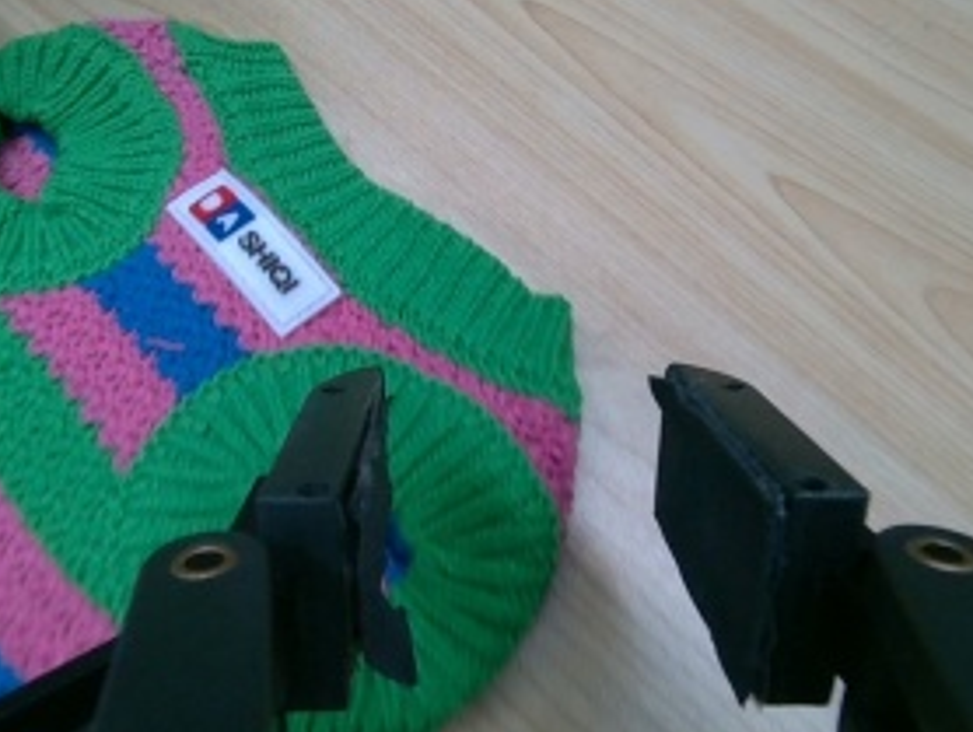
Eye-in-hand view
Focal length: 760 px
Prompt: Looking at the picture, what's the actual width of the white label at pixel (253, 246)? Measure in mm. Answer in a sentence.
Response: I'd put it at 15 mm.

